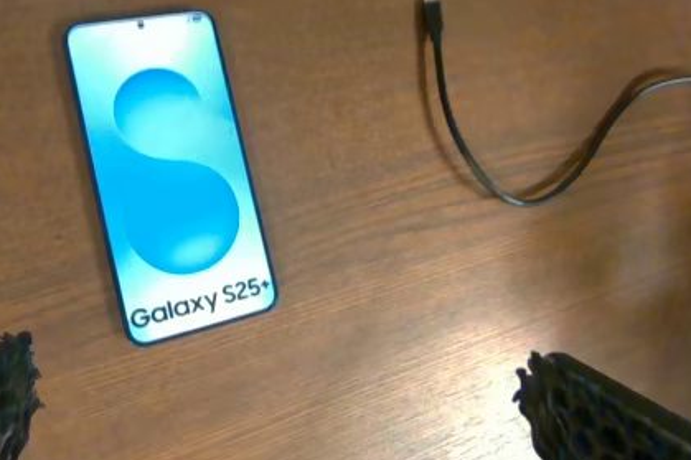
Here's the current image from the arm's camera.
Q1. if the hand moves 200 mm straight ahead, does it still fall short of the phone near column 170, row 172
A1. No

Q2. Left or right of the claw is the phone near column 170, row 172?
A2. Left

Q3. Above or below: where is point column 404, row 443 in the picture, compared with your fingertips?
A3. Below

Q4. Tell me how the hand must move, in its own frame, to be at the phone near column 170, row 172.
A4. Left: 59 mm, down: 38 mm, forward: 172 mm

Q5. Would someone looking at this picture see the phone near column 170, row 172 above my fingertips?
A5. Yes

